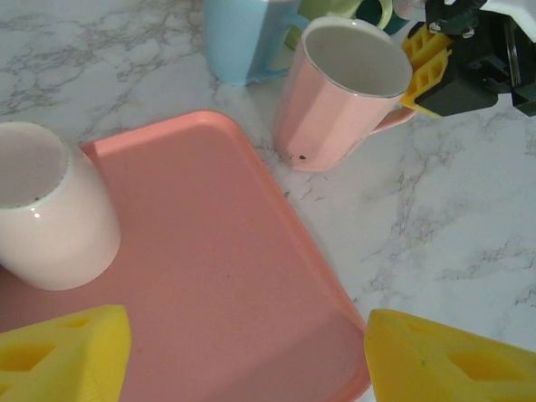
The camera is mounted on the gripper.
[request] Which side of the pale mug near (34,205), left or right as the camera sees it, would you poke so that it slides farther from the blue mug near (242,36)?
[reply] Right
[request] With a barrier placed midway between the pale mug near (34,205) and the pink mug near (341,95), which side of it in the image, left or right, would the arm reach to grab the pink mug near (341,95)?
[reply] Right
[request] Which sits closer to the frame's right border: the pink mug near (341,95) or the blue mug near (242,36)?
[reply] The pink mug
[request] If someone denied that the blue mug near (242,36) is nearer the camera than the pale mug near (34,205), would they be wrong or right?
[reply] Right
